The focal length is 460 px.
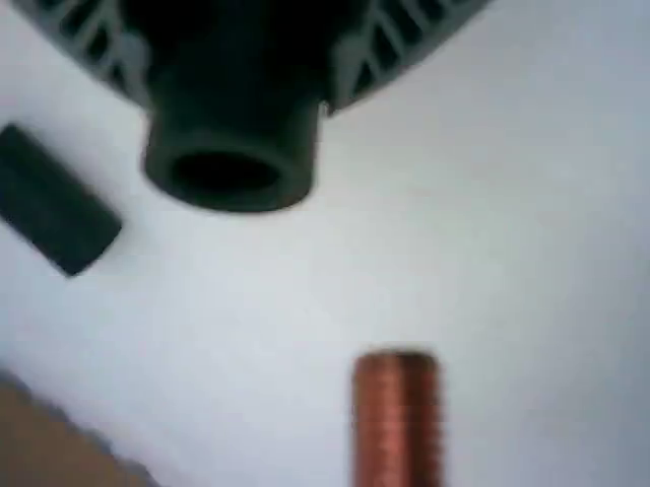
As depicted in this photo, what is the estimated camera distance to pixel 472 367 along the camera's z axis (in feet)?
0.68

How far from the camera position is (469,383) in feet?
0.68

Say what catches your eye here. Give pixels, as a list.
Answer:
- black sleeve (231, 152)

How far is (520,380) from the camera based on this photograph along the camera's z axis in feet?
0.68

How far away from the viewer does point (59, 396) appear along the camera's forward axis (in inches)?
6.92
